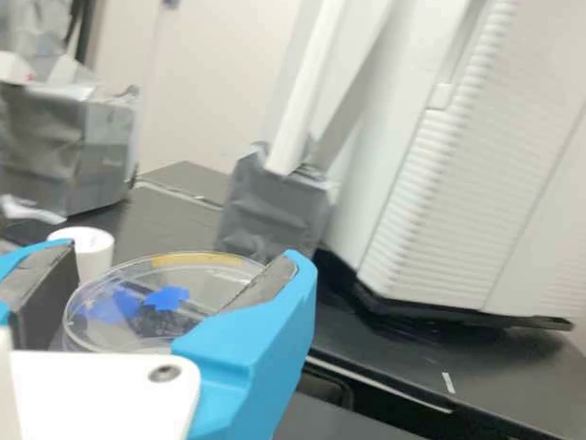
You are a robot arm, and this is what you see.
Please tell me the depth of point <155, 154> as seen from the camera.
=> 1.097 m.
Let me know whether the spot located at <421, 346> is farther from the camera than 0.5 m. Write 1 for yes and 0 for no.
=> 0
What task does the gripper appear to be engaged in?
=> Handling a clear round dish
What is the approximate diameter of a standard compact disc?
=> About 12 centimetres
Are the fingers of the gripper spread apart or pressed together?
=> Spread apart
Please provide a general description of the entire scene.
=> A gripper with blue fingers and dark pads is positioned around a clear, round dish that has blue pieces visible in it. Behind it is a dark work surface holding a small white cylindrical object, objects wrapped in silvery-grey material, and a large white ribbed piece of equipment. The photograph is tilted and somewhat blurry, with a pale wall in the background.
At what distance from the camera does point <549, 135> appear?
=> 0.355 m.
